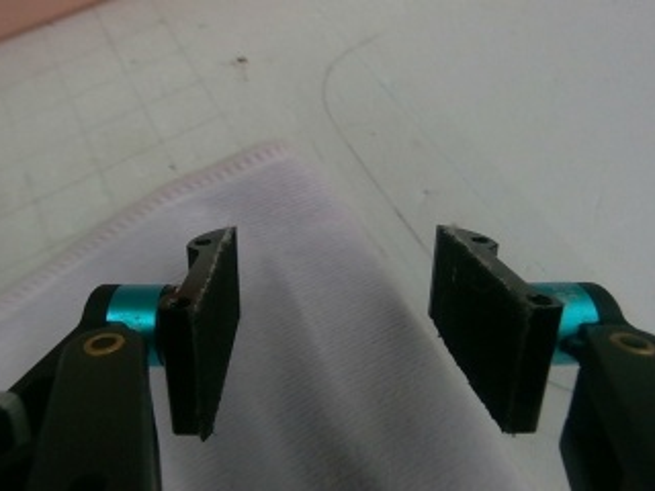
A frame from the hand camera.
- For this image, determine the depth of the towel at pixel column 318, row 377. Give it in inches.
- Approx. 4.7 in
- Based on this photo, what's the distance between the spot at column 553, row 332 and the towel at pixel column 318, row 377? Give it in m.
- Approx. 0.067 m
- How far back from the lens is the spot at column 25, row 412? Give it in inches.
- Approx. 2.3 in
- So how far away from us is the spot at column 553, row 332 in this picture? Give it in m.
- Approx. 0.068 m
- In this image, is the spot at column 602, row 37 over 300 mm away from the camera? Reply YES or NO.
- NO
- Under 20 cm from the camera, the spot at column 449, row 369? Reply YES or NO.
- YES
